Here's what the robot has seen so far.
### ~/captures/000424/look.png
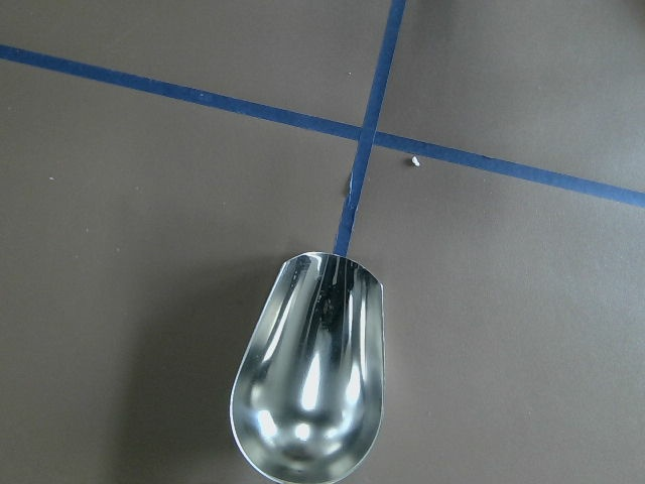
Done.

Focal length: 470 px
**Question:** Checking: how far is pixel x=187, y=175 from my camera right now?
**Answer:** ~338 millimeters

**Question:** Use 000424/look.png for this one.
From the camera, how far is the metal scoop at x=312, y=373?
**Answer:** ~316 millimeters

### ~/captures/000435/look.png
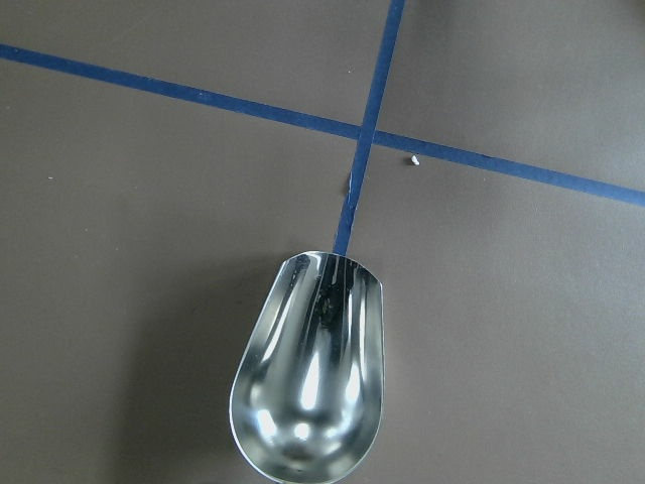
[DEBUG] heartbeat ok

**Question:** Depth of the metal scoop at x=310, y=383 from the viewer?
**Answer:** ~315 millimeters

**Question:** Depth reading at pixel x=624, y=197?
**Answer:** ~343 millimeters

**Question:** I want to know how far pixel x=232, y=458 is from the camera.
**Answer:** ~335 millimeters

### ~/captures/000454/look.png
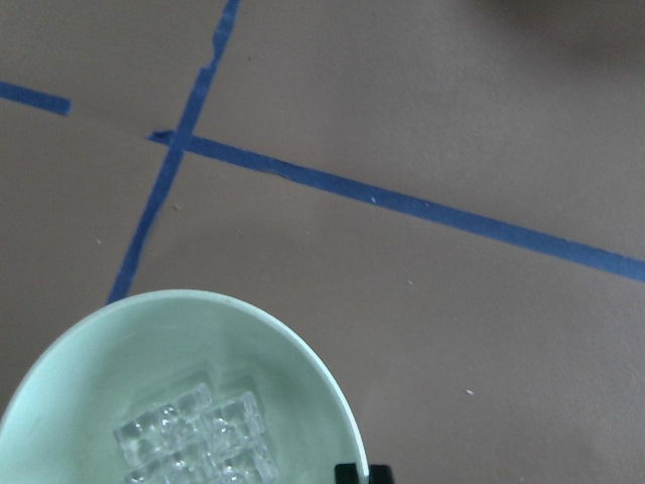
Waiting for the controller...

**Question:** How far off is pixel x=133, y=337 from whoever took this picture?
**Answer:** ~201 millimeters

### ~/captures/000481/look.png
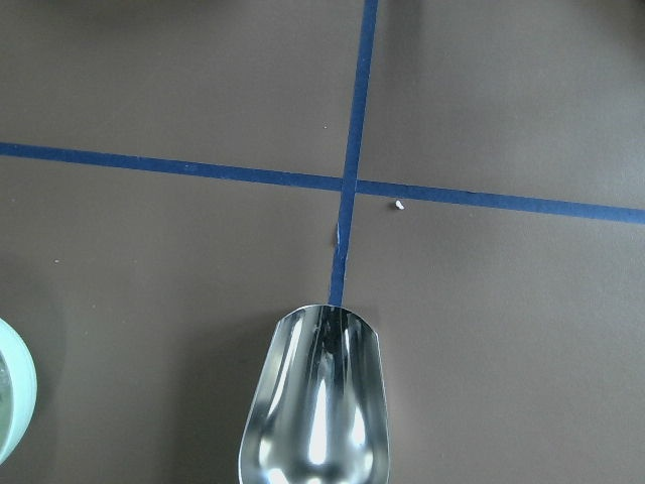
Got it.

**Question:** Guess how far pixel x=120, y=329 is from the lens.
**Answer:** ~352 millimeters

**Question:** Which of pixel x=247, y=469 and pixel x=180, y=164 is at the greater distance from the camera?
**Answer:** pixel x=180, y=164

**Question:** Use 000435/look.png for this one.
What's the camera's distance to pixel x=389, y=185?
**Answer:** ~340 millimeters

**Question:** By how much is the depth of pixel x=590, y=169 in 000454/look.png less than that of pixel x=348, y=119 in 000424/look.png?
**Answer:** 109 millimeters

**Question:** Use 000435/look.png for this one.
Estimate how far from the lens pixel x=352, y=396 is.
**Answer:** ~314 millimeters

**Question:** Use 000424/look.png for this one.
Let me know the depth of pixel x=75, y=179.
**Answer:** ~337 millimeters

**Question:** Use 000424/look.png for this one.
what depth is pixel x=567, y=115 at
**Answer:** ~344 millimeters

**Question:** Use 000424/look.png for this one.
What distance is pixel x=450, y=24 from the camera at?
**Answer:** ~344 millimeters

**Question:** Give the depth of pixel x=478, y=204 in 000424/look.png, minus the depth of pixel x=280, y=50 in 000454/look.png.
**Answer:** 80 millimeters

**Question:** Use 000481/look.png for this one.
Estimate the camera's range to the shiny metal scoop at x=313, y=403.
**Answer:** ~320 millimeters

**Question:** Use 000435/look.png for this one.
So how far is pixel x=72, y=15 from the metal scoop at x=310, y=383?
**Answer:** ~314 millimeters

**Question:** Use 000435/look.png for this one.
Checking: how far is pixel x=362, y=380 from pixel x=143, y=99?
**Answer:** ~253 millimeters

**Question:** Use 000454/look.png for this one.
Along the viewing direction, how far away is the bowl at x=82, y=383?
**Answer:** ~197 millimeters

